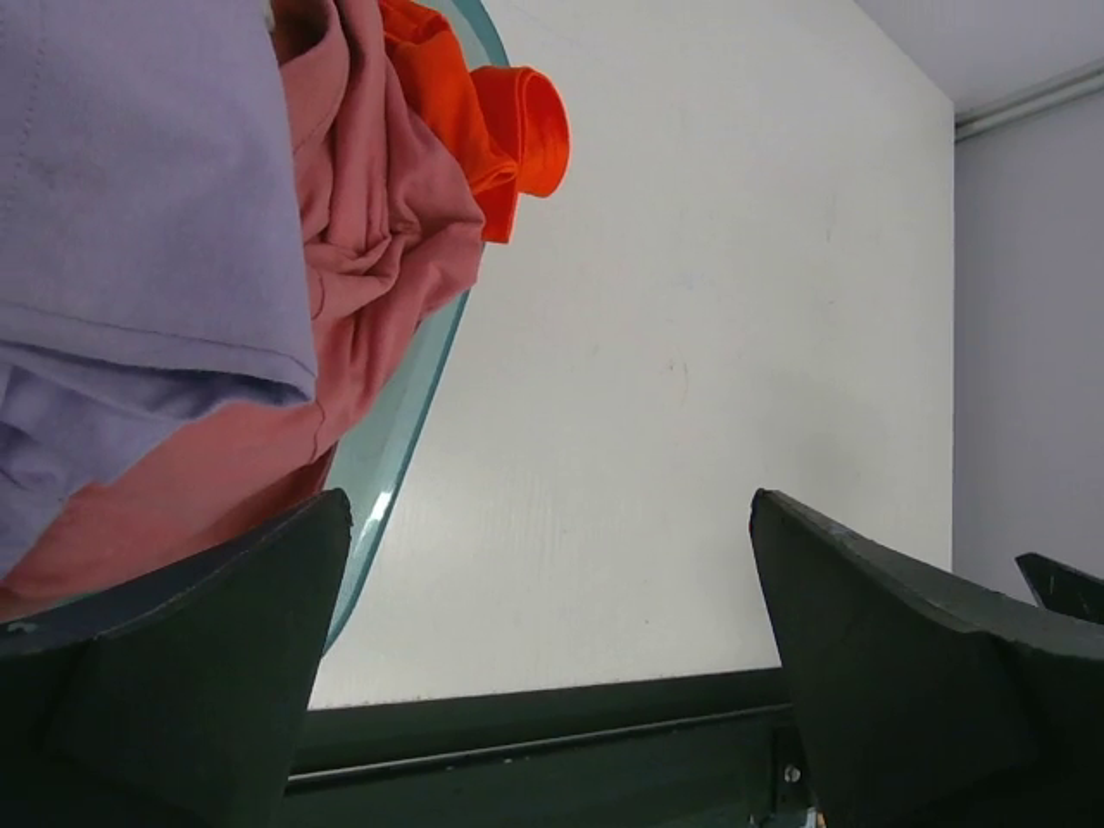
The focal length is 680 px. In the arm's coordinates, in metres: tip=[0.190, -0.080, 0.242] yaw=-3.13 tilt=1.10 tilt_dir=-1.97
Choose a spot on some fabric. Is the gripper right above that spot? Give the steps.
Fabric: at (156, 292)
Where the gripper would land: (262, 488)
Error right in the picture ≈ -0.069 m
Error up in the picture ≈ 0.051 m
Picture right, in the arm's axes = (cos(yaw), sin(yaw)) = (cos(-3.13), sin(-3.13)) = (-1.000, -0.012)
Picture up, in the arm's axes = (-sin(yaw), cos(yaw)) = (0.012, -1.000)
Move = error right * picture right + error up * picture up = -0.069 * (-1.000, -0.012) + 0.051 * (0.012, -1.000) = (0.070, -0.050) m
Goal = tip + move = (0.190, -0.080) + (0.070, -0.050) = (0.260, -0.130) m
Distance to move = sqrt(0.070^2 + (-0.050)^2) = 0.086 m
Lined up (within 0.02 m)? 0.086 >= 0.02, so no
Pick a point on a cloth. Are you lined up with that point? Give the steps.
Cloth: at (501, 119)
Where the gripper would land: (262, 488)
Error right in the picture ≈ 0.068 m
Error up in the picture ≈ 0.164 m
Picture right, in the arm's axes = (cos(yaw), sin(yaw)) = (cos(-3.13), sin(-3.13)) = (-1.000, -0.012)
Picture up, in the arm's axes = (-sin(yaw), cos(yaw)) = (0.012, -1.000)
Move = error right * picture right + error up * picture up = 0.068 * (-1.000, -0.012) + 0.164 * (0.012, -1.000) = (-0.066, -0.165) m
Goal = tip + move = (0.190, -0.080) + (-0.066, -0.165) = (0.124, -0.245) m
Distance to move = sqrt((-0.066)^2 + (-0.165)^2) = 0.178 m
Lined up (within 0.02 m)? 0.178 >= 0.02, so no
